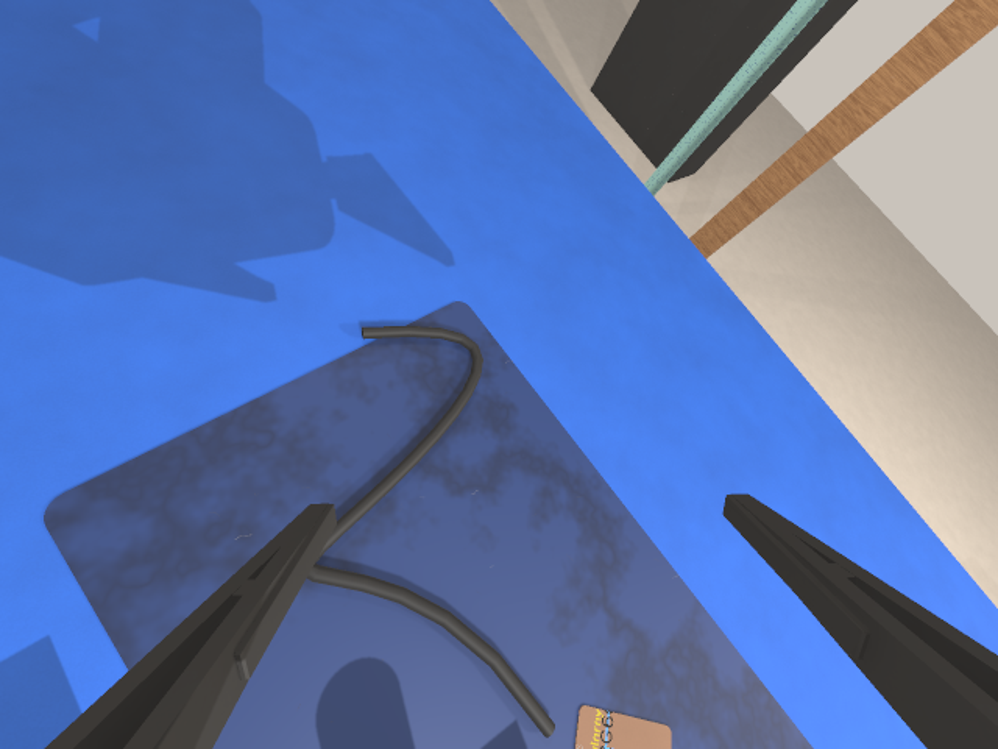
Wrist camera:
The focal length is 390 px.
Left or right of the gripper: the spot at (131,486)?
left
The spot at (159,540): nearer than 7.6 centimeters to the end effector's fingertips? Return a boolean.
false
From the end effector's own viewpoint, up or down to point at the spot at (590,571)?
down
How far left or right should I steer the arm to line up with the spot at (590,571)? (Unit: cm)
5 to the right
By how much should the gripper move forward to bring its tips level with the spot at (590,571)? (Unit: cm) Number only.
10
